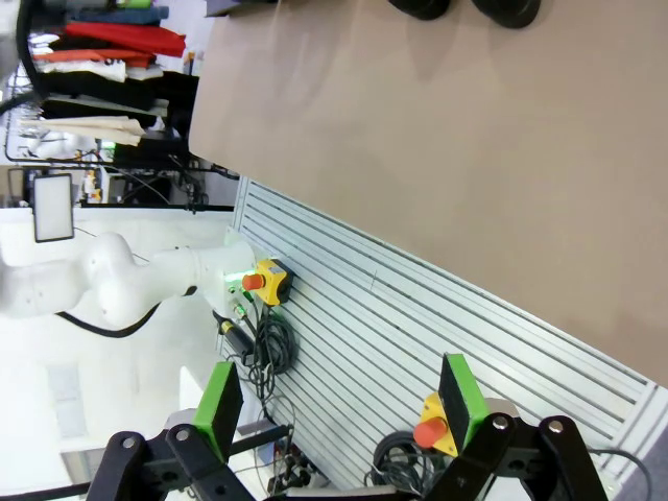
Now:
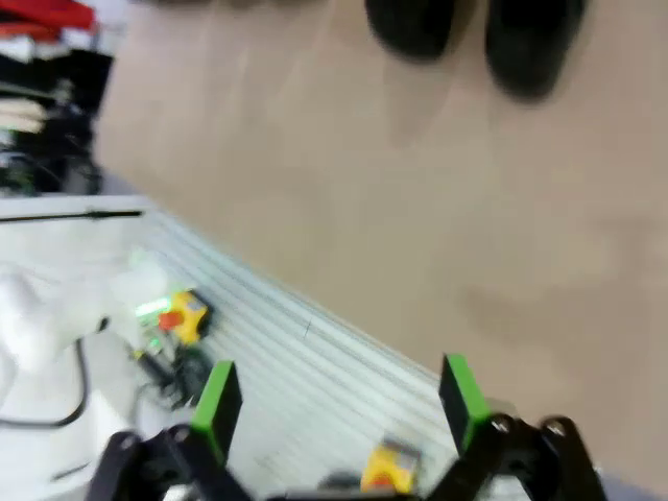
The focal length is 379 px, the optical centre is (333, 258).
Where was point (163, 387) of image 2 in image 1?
[245, 357]
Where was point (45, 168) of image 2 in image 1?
[150, 187]
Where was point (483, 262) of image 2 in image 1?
[500, 165]
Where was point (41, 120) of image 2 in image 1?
[140, 135]
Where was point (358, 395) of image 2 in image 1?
[420, 342]
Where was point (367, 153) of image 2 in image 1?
[400, 96]
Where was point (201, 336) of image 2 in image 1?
[283, 300]
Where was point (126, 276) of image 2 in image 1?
[218, 249]
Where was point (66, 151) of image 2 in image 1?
[167, 168]
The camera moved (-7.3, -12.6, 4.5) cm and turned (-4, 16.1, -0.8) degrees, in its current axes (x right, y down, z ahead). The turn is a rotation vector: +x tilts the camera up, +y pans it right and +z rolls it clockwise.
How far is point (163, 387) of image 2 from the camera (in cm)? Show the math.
Match in image 1: (245, 357)
Lens distortion: too large to triangulate
Depth by eye ≈ 82.4 cm
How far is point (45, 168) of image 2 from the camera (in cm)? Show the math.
Match in image 1: (150, 187)
Lens distortion: too large to triangulate
Depth by eye ≈ 237.3 cm
